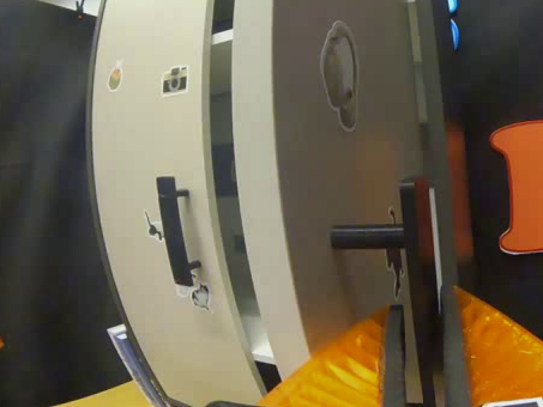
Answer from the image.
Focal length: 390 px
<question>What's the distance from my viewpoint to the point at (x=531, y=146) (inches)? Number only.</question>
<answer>21.5</answer>
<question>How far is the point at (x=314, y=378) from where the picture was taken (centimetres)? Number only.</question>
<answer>9.9</answer>
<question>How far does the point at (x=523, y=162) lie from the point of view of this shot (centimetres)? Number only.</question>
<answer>56.2</answer>
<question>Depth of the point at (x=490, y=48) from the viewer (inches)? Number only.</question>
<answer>21.8</answer>
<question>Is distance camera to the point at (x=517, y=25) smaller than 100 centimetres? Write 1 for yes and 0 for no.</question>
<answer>1</answer>
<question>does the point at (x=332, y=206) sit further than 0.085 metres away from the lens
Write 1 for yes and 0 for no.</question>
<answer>1</answer>
